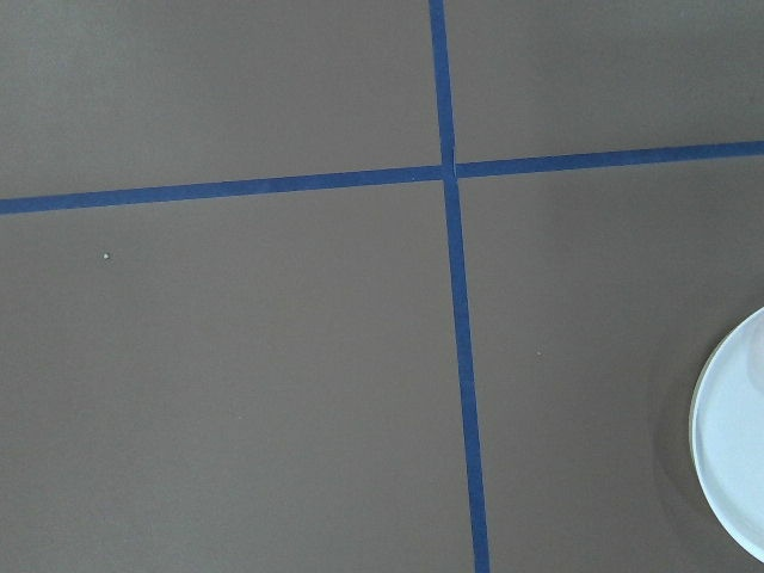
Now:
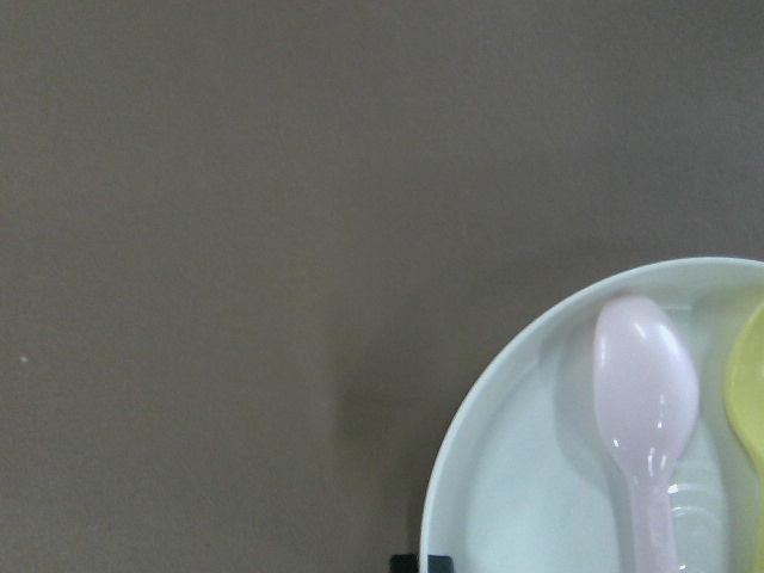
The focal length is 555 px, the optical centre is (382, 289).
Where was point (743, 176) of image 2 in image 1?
out of view
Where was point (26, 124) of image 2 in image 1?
[530, 244]
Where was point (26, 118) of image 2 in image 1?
[530, 241]
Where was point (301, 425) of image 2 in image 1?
[641, 374]
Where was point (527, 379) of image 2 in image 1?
[744, 359]
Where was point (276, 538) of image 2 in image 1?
[628, 422]
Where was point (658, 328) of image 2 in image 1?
out of view
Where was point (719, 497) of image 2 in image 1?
out of view
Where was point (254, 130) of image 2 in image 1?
[623, 245]
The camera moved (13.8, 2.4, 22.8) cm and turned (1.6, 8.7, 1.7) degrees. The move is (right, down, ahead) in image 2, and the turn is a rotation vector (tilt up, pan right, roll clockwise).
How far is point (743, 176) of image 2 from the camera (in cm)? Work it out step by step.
Match in image 1: out of view, so can't triangulate
Estimated depth ≈ 18.4 cm
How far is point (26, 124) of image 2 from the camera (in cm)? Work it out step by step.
Match in image 1: (530, 244)
Lens distortion: small
Corrected for the turn = (530, 244) rotated by (-1.6, -8.7, -1.7) degrees = (441, 258)
Shift in x = 441 − 26 = 415 px
Pixels from centre = 441 − 382 = 59 px
Depth = (focal length × move right − pixels from centre × move ahead) / shift = (555 × 13.8 − 59 × 22.8) / 415 = (7659 − 1345.2) / 415 = 6313.8 / 415 = 15.2 cm
